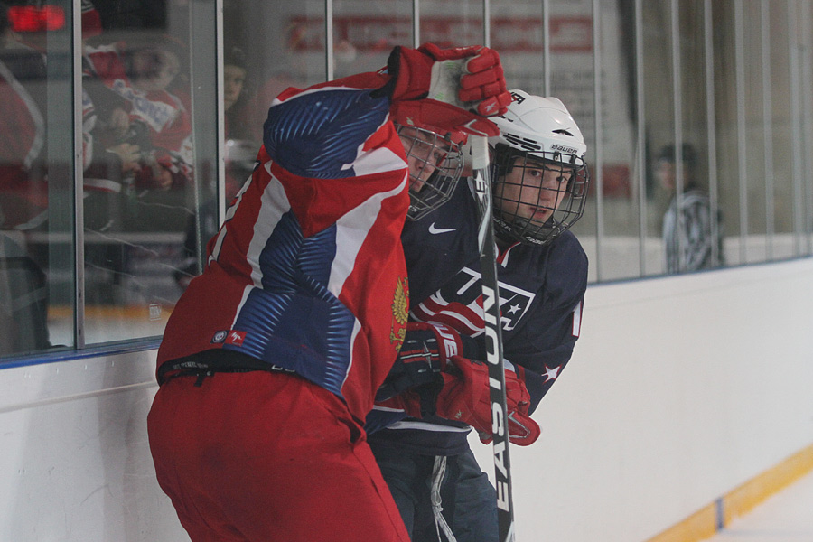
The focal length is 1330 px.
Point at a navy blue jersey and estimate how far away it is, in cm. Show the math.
Pixel: (461, 306)
Endpoints: (450, 453), (507, 249)
Apparent size = sqrt((507 - 450)**2 + (453 - 249)**2) = 212 px
True size ~ 47.8 cm
Distance = focal length * true size / apparent size = 1330 * 47.8 / 212 = 299.9 cm
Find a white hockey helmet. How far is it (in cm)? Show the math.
Pixel: (537, 150)
Endpoints: (536, 244), (537, 96)
Apparent size = sqrt((537 - 536)**2 + (244 - 96)**2) = 148 px
True size ~ 33.5 cm
Distance = focal length * true size / apparent size = 1330 * 33.5 / 148 = 301.0 cm
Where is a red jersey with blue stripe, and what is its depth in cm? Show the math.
Pixel: (310, 247)
Endpoints: (280, 367), (356, 77)
Apparent size = sqrt((356 - 280)**2 + (367 - 77)**2) = 300 px
True size ~ 54.8 cm
Distance = focal length * true size / apparent size = 1330 * 54.8 / 300 = 242.9 cm
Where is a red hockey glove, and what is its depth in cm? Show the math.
Pixel: (448, 88)
Endpoints: (392, 79), (510, 98)
Apparent size = sqrt((510 - 392)**2 + (98 - 79)**2) = 120 px
True size ~ 21.9 cm
Distance = focal length * true size / apparent size = 1330 * 21.9 / 120 = 242.7 cm
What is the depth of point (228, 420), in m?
2.359
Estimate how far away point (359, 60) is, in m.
3.856
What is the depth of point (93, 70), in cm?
307.0
